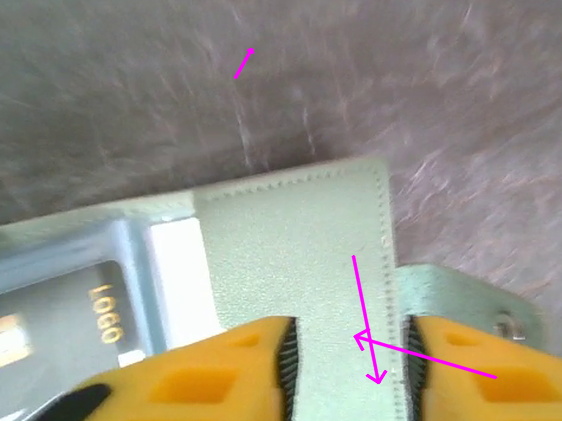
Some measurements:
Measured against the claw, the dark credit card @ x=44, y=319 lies left.
